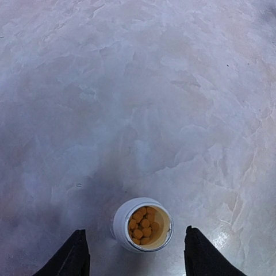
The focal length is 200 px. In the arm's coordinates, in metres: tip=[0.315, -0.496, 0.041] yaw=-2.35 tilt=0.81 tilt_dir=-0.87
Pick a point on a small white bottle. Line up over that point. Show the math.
Small white bottle: at (142, 225)
Where the gripper would land: (136, 239)
Offset right in the picture ≈ 0.001 m
Offset up in the picture ≈ 0.008 m
Picture right, in the arm's axes = (cos(yaw), sin(yaw)) = (cos(-2.35), sin(-2.35)) = (-0.703, -0.711)
Picture up, in the arm's axes = (-sin(yaw), cos(yaw)) = (0.711, -0.703)
Move = offset right * picture right + offset up * picture up = 0.001 * (-0.703, -0.711) + 0.008 * (0.711, -0.703) = (0.005, -0.006) m
Target = tip + move = (0.315, -0.496) + (0.005, -0.006) = (0.320, -0.502) m
Distance to move = sqrt(0.005^2 + (-0.006)^2) = 0.008 m
Lined up to begin with (within 0.02 m)? 0.008 < 0.02, so yes
